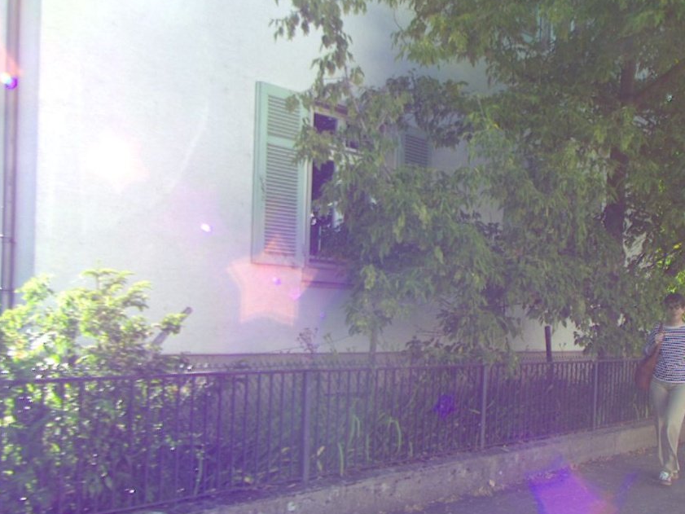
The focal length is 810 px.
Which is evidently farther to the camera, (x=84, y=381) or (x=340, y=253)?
(x=340, y=253)

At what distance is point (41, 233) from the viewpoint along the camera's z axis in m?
6.60

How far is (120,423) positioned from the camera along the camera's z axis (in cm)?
430

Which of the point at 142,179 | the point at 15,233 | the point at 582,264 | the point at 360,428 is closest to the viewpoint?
the point at 360,428

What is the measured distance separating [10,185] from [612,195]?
20.7 feet

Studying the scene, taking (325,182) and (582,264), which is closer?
(325,182)

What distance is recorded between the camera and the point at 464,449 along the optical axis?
6669mm

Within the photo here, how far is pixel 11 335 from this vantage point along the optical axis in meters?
4.28

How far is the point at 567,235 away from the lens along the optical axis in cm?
757

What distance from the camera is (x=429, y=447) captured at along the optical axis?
6.55 metres

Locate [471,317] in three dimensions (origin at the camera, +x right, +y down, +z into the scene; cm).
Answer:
(112, 51, 699)

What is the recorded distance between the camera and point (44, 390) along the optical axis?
402cm

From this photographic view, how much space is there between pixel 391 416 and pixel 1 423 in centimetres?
294

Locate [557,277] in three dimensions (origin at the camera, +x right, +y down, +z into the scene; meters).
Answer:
(2.00, 0.19, 7.50)

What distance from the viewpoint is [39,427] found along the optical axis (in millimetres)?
3884

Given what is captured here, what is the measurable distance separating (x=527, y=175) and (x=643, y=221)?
9.07 ft

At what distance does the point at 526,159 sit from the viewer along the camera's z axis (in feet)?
26.2

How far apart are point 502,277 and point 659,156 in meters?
2.50

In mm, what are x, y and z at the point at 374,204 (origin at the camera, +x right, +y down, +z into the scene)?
(262, -405, 6643)

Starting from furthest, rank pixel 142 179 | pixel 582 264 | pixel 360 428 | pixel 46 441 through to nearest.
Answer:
pixel 582 264 → pixel 142 179 → pixel 360 428 → pixel 46 441

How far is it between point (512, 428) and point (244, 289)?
2.90 metres

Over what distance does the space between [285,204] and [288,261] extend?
1.86 ft

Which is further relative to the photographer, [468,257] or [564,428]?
[564,428]
